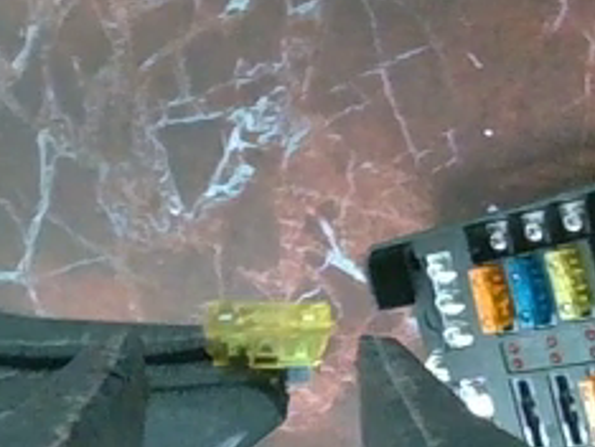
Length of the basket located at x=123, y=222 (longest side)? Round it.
No basket in view, so I can't say.
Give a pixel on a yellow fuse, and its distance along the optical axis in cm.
x=268, y=333, 16cm
